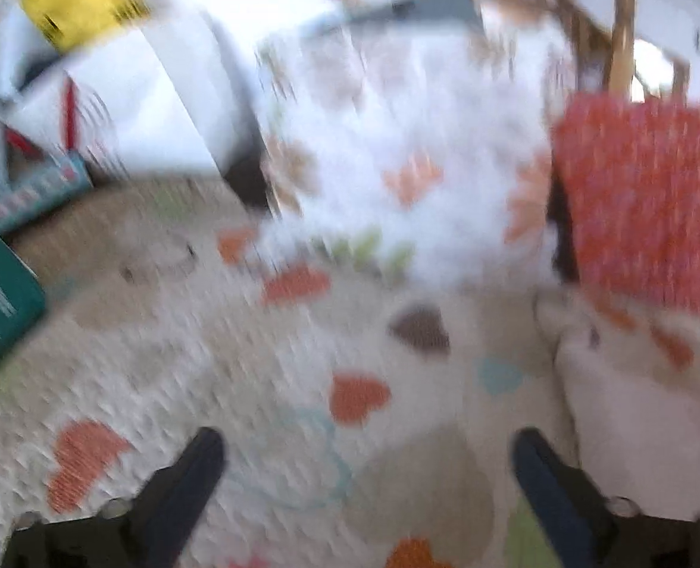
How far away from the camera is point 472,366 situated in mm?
347

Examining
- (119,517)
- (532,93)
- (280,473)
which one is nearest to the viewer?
(119,517)

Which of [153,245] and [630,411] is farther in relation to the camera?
[153,245]

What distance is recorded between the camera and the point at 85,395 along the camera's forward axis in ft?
0.87

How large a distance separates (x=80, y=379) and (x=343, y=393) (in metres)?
0.26

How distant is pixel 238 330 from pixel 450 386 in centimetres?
22.0

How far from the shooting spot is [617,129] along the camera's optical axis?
0.40 m

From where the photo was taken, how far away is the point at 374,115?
0.45m

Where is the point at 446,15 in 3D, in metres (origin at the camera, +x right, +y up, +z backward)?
(0.144, 0.439, -0.458)

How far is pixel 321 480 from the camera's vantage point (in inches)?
9.43

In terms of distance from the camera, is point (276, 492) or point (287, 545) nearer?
point (287, 545)

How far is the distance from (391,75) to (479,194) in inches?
7.84

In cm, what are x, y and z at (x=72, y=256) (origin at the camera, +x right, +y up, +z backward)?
(-40.4, 5.3, -42.1)

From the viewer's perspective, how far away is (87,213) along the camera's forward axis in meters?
0.47

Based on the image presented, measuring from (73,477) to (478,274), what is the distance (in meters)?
0.49

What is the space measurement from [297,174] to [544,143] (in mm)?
331

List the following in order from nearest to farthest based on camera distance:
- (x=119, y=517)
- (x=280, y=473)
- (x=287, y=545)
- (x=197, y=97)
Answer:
(x=119, y=517) → (x=287, y=545) → (x=280, y=473) → (x=197, y=97)

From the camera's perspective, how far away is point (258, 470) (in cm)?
24.1

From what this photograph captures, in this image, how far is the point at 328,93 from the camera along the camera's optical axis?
470mm

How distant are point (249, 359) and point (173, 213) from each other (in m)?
0.39

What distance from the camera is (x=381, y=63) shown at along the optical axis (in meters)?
0.44

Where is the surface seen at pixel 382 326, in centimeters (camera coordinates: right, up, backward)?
(3.5, -4.6, -39.2)

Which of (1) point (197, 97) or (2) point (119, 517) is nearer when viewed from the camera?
(2) point (119, 517)
